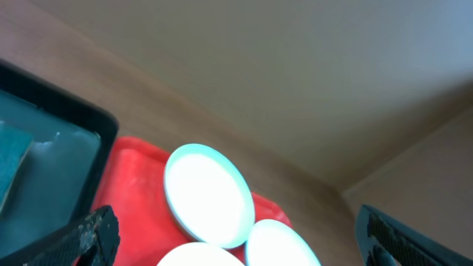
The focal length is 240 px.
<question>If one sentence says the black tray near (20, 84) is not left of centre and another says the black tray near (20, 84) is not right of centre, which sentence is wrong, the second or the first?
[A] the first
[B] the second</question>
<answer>[A] the first</answer>
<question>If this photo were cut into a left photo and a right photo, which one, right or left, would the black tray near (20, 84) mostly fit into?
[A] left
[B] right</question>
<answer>[A] left</answer>
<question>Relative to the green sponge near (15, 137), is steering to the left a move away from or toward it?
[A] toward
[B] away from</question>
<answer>[A] toward</answer>
